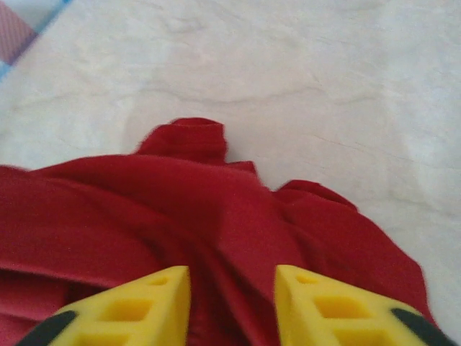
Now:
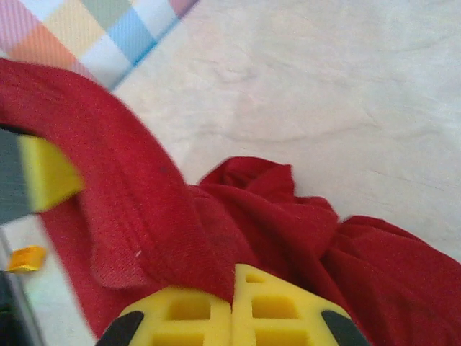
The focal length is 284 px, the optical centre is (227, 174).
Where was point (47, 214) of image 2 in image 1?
moved
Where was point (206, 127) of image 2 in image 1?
[151, 83]
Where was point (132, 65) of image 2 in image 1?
[63, 2]
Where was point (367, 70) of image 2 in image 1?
[316, 29]
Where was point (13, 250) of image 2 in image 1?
out of view
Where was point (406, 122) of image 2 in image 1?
[347, 87]
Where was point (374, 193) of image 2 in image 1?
[314, 157]
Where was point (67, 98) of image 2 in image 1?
moved
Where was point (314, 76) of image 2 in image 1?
[264, 31]
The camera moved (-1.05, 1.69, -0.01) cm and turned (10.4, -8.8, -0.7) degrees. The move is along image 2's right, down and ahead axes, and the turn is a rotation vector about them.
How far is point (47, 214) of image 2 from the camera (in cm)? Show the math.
In image 1: it moved, so can't triangulate
Depth ≈ 13.0 cm
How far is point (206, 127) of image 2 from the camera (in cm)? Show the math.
In image 1: (151, 83)
Lens distortion: small
Corrected for the turn = (151, 83) rotated by (-10.4, 8.8, 0.7) degrees = (199, 138)
Shift in y = 138 − 127 = 11 px
Pixels from centre = 138 − 174 = -36 px
Depth = (focal length × move down − pixels from centre × move ahead) ÷ shift = (284 × 1.69 − (-36) × (-0.01)) ÷ 11 = (479.96 − 0.36) ÷ 11 = 479.6 ÷ 11 = 43.6 cm
